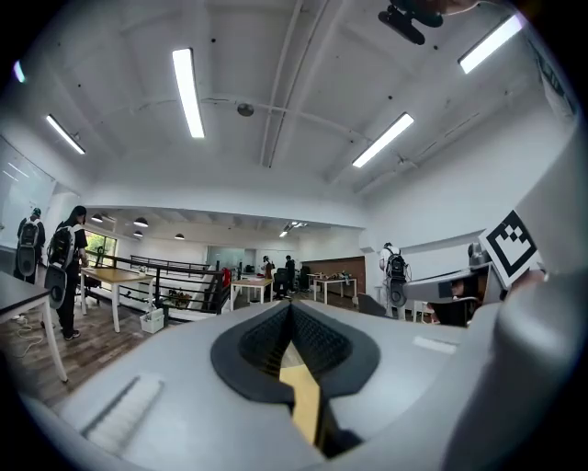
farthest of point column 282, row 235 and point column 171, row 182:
Point column 282, row 235.
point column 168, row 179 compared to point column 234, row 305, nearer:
Point column 168, row 179.
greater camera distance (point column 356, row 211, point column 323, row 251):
Point column 323, row 251.
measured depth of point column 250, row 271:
5.3 metres.
